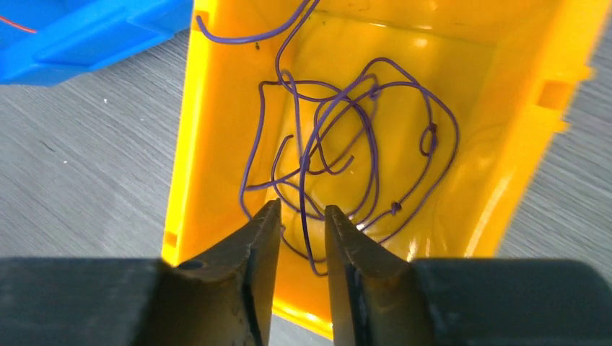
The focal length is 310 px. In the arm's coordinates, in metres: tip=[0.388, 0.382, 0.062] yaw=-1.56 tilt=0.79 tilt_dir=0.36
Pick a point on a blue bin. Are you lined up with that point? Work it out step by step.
Blue bin: at (92, 32)
Where the gripper would land if lowered straight down: (325, 192)
Gap right in the picture ~ -0.107 m
Gap up in the picture ~ 0.086 m
Picture right, in the arm's axes = (cos(yaw), sin(yaw)) = (cos(-1.56), sin(-1.56)) = (0.011, -1.000)
Picture up, in the arm's axes = (-sin(yaw), cos(yaw)) = (1.000, 0.011)
Move = gap right * picture right + gap up * picture up = -0.107 * (0.011, -1.000) + 0.086 * (1.000, 0.011) = (0.085, 0.108) m
Goal = tip + move = (0.388, 0.382) + (0.085, 0.108) = (0.473, 0.490) m
Length of the move = sqrt(0.085**2 + 0.108**2) = 0.137 m
Lined up (within 0.02 m)? 0.137 >= 0.02, so no
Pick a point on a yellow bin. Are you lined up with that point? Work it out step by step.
Yellow bin: at (462, 50)
Where the gripper would land if lowered straight down: (325, 192)
Gap right in the picture ~ 0.070 m
Gap up in the picture ~ 0.076 m
Picture right, in the arm's axes = (cos(yaw), sin(yaw)) = (cos(-1.56), sin(-1.56)) = (0.011, -1.000)
Picture up, in the arm's axes = (-sin(yaw), cos(yaw)) = (1.000, 0.011)
Move = gap right * picture right + gap up * picture up = 0.070 * (0.011, -1.000) + 0.076 * (1.000, 0.011) = (0.077, -0.069) m
Goal = tip + move = (0.388, 0.382) + (0.077, -0.069) = (0.465, 0.313) m
Length of the move = sqrt(0.077**2 + (-0.069)**2) = 0.103 m
Lined up (within 0.02 m)? 0.103 >= 0.02, so no
